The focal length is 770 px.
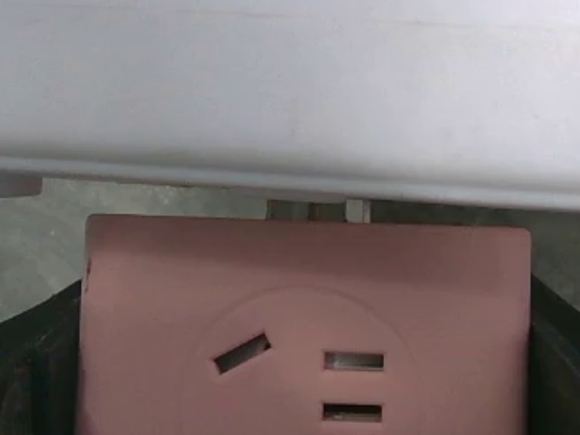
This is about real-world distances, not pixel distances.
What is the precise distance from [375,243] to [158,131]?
0.104ft

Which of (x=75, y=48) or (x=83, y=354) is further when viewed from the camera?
(x=83, y=354)

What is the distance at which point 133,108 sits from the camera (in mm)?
82

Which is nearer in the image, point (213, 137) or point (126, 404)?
point (213, 137)

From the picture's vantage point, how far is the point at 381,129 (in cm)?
7.8

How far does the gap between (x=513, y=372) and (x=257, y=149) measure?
1.73 inches

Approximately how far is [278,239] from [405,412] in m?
0.03

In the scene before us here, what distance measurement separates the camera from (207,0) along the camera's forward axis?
0.08m

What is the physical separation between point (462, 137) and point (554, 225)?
0.282ft

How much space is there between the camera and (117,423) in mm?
101

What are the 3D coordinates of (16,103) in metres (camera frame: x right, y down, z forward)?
(-0.029, -0.012, 0.084)

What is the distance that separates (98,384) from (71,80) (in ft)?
0.13

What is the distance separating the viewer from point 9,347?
96mm

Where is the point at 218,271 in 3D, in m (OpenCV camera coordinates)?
(-0.009, 0.007, 0.100)

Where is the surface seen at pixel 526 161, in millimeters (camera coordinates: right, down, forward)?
(24, -6, 77)

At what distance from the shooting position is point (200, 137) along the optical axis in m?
0.08

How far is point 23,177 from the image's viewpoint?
0.10m

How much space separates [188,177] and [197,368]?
29mm

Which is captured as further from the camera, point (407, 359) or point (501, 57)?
point (407, 359)

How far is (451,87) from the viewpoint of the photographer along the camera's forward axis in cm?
7.7

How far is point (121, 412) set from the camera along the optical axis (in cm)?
10.1
